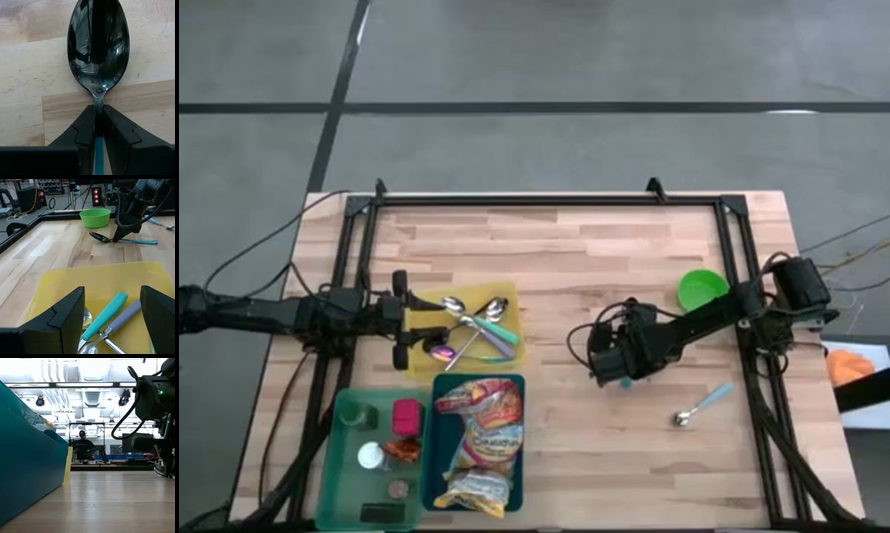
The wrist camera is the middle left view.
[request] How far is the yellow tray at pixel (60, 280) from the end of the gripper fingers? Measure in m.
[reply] 0.169
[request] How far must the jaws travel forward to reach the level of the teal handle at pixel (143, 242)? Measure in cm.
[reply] 37.6
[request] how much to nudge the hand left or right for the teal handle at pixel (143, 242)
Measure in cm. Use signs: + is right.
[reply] 12.1
